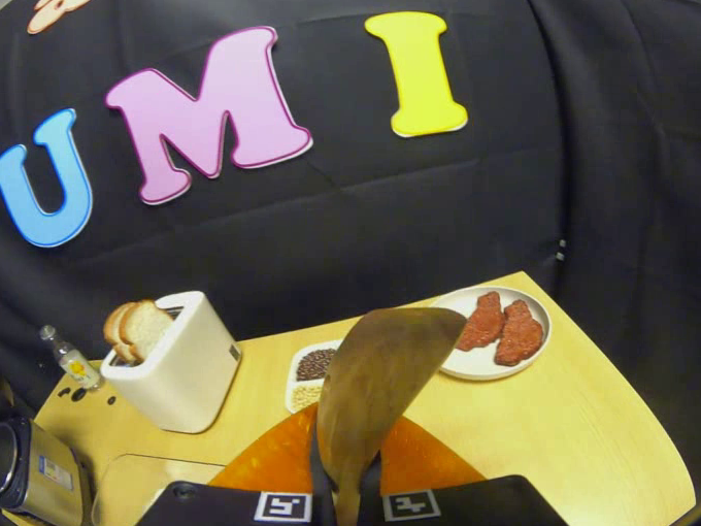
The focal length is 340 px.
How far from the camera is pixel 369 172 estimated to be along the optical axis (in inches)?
24.38

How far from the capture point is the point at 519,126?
0.61 m

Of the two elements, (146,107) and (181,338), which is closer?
(181,338)

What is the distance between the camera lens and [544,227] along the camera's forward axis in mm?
741

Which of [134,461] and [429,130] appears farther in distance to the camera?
[429,130]

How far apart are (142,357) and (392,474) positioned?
42.3 cm

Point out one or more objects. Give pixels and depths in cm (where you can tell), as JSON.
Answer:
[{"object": "wooden spoon", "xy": [374, 385]}, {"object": "table", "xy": [588, 436], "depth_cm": 25.1}]

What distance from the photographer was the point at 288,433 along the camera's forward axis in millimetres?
103

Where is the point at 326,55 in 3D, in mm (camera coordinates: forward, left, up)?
(503, 42, 441)

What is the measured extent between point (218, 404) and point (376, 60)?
29.24 inches

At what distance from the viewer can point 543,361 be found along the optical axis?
0.39 m

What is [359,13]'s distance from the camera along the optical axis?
468 mm

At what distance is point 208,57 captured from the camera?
1.527 feet

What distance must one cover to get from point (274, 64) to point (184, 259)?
0.48 metres

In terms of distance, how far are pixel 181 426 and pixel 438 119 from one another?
76.9 centimetres

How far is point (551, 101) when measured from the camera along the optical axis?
0.59 meters

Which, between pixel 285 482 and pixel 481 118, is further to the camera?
pixel 481 118

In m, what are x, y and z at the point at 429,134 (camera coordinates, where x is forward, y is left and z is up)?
(0.600, -0.159, 0.289)
